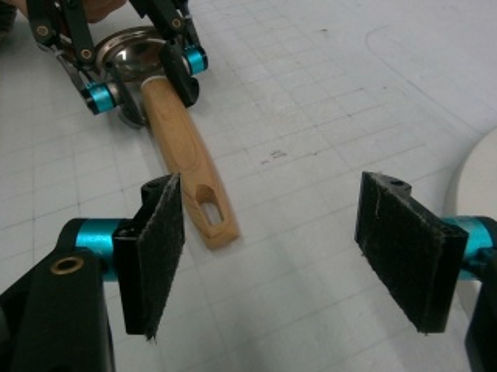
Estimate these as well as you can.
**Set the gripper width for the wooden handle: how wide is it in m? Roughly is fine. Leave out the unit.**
0.02

